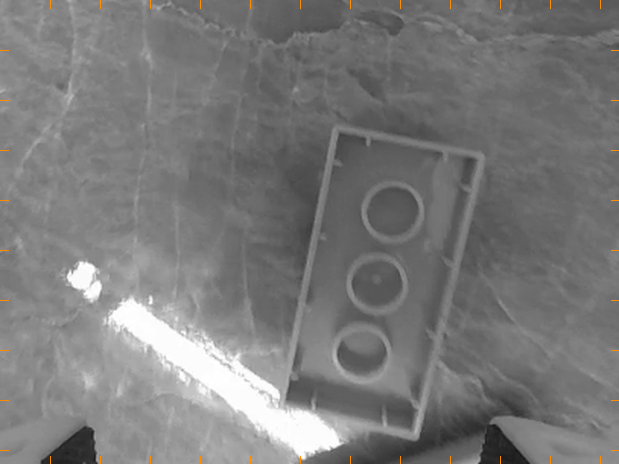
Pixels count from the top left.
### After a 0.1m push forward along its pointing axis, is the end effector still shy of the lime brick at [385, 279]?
No.

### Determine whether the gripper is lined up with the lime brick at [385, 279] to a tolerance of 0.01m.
No.

